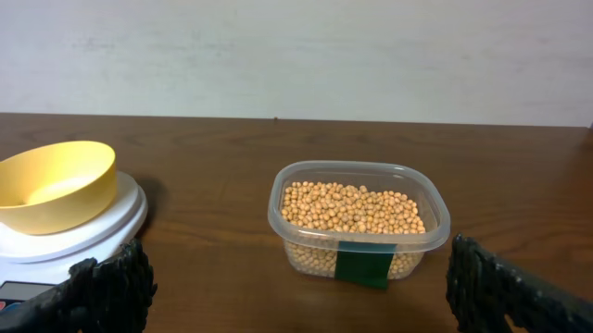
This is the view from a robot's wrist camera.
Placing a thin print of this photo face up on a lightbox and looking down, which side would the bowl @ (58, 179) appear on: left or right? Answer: left
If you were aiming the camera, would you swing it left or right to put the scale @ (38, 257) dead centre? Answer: left
